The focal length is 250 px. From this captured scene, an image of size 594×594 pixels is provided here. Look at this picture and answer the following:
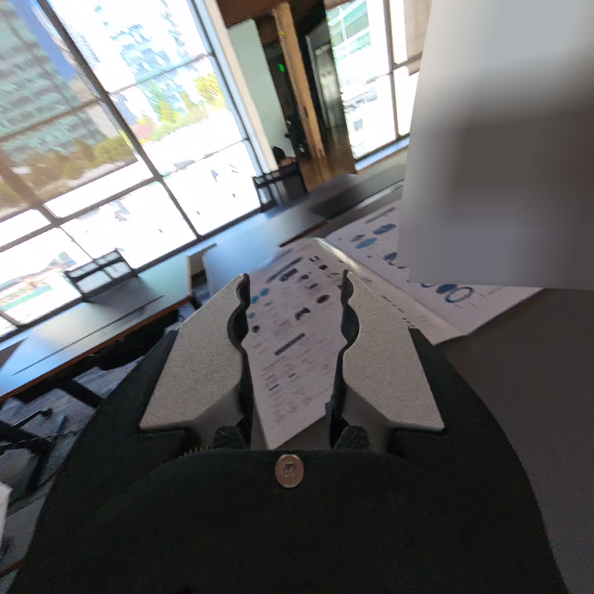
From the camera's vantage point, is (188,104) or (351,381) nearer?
(351,381)

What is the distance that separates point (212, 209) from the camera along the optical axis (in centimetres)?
336.0

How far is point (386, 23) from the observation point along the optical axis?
304.0cm

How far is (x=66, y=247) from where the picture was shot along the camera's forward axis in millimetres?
2934

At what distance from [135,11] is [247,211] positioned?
6.706 ft

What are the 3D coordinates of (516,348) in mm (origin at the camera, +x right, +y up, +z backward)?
(179, -42, -204)

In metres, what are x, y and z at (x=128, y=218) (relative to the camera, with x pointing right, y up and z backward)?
(-2.059, 0.957, -3.041)

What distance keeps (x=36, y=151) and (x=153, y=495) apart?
12.513ft

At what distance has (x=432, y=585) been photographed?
0.122 ft

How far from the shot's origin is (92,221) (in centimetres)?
291.1

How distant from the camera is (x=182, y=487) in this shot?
1.89 inches

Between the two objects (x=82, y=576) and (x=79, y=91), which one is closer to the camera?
(x=82, y=576)

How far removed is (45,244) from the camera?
2849 mm

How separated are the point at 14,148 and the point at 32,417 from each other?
252.4cm

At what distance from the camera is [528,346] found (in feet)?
0.661

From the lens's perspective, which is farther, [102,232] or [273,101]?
[102,232]

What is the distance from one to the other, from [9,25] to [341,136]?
303.5 cm

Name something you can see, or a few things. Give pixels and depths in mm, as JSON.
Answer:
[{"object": "green lit sign", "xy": [281, 68], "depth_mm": 2661}]
